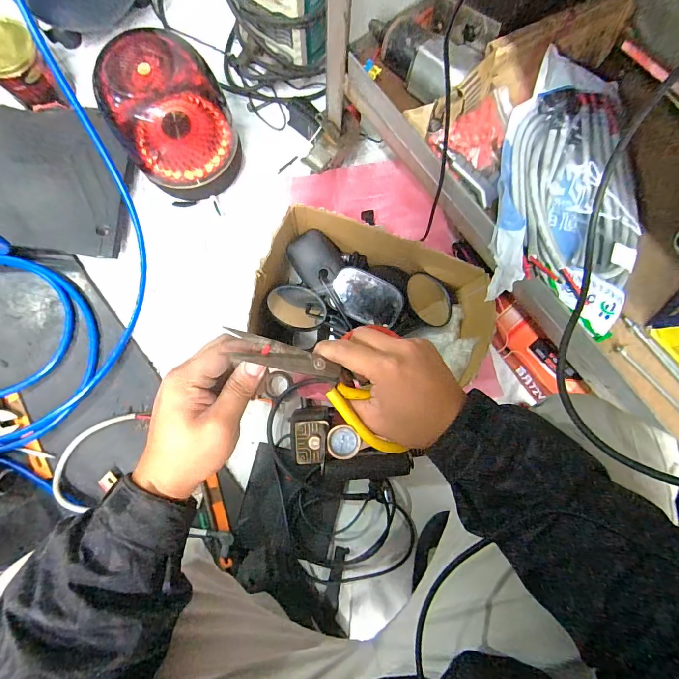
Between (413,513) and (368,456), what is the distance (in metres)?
0.144

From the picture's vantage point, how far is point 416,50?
50.9 centimetres

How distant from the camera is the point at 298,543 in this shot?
0.688 metres

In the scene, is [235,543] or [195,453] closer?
[195,453]

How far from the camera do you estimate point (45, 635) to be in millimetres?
243

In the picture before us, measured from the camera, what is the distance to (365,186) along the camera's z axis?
773 millimetres

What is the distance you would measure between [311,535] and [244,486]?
0.514 ft

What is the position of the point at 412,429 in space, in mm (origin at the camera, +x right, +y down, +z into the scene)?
(61, 75, 308)

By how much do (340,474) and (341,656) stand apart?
32.7cm

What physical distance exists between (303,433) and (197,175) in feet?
1.716

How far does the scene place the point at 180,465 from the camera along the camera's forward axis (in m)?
0.285

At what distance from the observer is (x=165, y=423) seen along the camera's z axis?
11.08 inches

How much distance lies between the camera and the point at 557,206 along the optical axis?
54.0cm

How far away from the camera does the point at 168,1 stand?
84.1 cm

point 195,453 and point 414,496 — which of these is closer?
point 195,453

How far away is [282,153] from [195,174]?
7.84 inches

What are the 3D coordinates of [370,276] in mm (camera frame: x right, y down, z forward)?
(52, -105, 618)

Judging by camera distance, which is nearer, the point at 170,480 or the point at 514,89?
the point at 170,480

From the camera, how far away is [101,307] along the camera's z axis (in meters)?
0.741

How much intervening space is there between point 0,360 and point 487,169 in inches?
36.84

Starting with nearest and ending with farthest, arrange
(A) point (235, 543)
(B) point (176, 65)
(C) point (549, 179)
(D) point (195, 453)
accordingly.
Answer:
1. (D) point (195, 453)
2. (C) point (549, 179)
3. (B) point (176, 65)
4. (A) point (235, 543)

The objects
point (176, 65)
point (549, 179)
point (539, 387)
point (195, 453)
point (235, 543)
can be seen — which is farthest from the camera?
point (539, 387)

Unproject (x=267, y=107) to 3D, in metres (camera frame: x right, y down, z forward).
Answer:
(-0.158, -0.508, 0.808)
